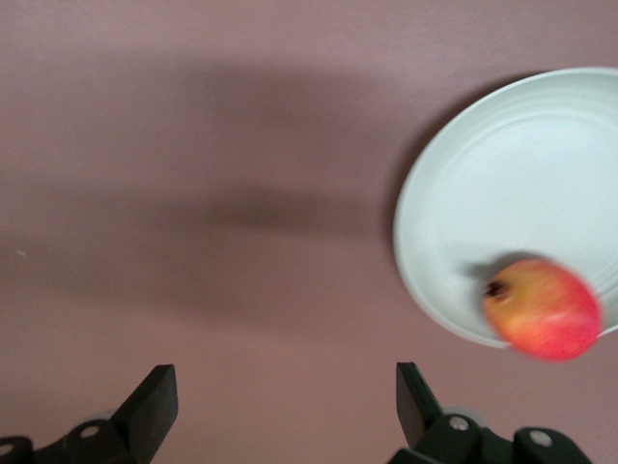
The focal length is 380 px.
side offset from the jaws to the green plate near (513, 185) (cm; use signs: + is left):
-17.2
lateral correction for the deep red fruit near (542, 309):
right
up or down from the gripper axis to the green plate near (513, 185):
up
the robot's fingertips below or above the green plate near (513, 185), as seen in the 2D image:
below
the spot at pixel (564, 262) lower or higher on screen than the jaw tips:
higher
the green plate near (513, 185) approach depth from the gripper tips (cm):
14.0
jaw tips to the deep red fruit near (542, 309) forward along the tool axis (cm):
10.0
